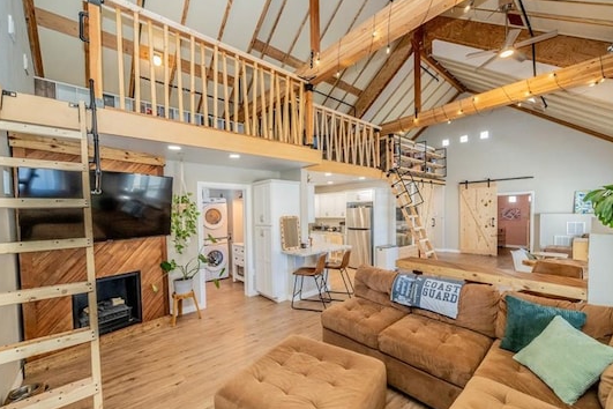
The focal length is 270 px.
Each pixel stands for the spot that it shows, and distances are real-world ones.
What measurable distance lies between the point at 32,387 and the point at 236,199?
448 centimetres

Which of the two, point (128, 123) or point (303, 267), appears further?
point (303, 267)

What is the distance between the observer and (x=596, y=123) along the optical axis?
6.06 m

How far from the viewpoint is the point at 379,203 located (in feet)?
23.6

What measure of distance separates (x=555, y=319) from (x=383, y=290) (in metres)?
1.40

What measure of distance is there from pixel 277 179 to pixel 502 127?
7.68 metres

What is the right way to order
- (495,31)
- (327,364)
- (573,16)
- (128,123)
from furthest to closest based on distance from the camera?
1. (495,31)
2. (573,16)
3. (128,123)
4. (327,364)

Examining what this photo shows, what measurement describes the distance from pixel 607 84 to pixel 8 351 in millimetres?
7661

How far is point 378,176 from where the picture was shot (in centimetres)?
624

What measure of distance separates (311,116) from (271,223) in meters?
1.83

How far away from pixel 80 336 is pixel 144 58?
14.2 ft

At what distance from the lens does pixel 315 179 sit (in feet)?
21.8

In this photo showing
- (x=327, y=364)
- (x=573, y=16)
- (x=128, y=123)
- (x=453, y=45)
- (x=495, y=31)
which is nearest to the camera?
(x=327, y=364)

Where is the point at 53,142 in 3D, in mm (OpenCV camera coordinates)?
(-2763, -666, 3008)

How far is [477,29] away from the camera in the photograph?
5636mm

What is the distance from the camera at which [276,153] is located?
12.0 feet

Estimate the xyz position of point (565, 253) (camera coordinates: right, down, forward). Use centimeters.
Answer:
(613, 118, 635)

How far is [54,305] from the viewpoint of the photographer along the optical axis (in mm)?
2954

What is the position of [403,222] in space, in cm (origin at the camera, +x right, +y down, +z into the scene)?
(281, 54, 782)

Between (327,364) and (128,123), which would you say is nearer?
(327,364)

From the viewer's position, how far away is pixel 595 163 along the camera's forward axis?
23.2 feet

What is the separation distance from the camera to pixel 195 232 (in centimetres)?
416

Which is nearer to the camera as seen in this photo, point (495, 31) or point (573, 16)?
point (573, 16)
